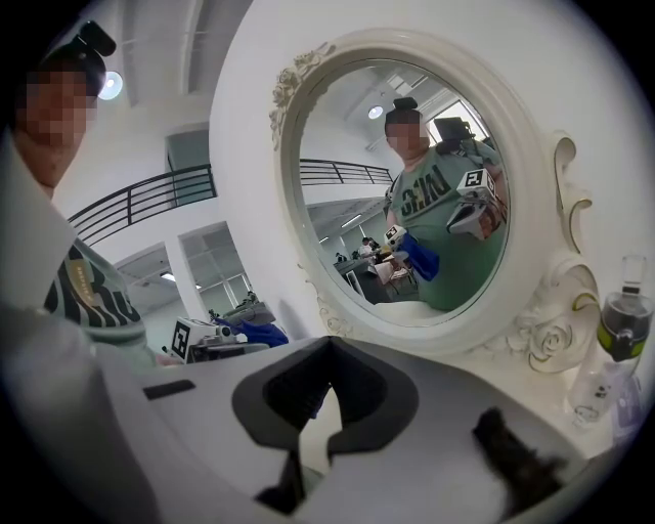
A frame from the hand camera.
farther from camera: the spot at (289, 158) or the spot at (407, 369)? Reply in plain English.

Out of the spot at (289, 158) and the spot at (407, 369), the one further from the camera is the spot at (289, 158).

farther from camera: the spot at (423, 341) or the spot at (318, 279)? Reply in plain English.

Out of the spot at (423, 341) and the spot at (318, 279), the one further from the camera is the spot at (318, 279).

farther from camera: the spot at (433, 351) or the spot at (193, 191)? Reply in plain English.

Out of the spot at (433, 351) and the spot at (193, 191), the one further from the camera is the spot at (193, 191).

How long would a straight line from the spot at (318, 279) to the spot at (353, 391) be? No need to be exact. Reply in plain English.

The direct distance between the spot at (318, 279) and the spot at (353, 391) works out to 381mm.

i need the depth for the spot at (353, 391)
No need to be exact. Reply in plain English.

The camera sees the spot at (353, 391) at a depth of 77mm.

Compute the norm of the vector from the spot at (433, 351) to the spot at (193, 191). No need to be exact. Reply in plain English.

A string stretched from the spot at (433, 351) to the spot at (193, 191) would measure 3464mm.

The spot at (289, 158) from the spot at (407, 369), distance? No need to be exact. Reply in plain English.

Going straight from the spot at (289, 158) to the spot at (407, 369) covers 498mm.

